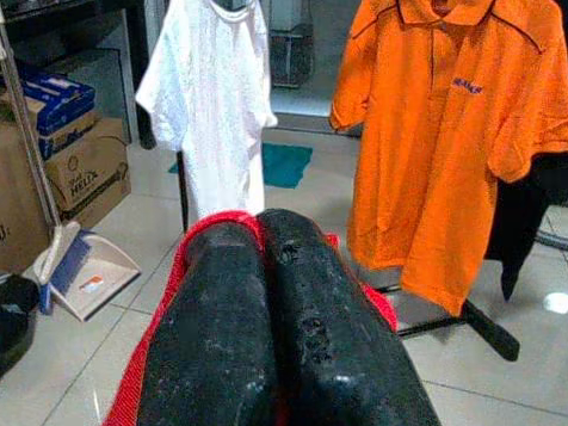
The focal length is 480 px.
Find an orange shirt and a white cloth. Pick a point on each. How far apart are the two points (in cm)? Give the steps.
Orange shirt: at (454, 75), depth ≈ 84.1 cm
White cloth: at (205, 87), depth ≈ 76.0 cm
Gap across the image ≈ 43.5 cm
Depth gap = 84.1 − 76.0 = 8.1 cm
Straight-line distance = √(gap across the image² + depth gap²) = √(43.5² + 8.1²) = 44.2 cm
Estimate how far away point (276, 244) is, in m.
0.08
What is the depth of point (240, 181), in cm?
88.9
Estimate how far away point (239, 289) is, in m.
0.07
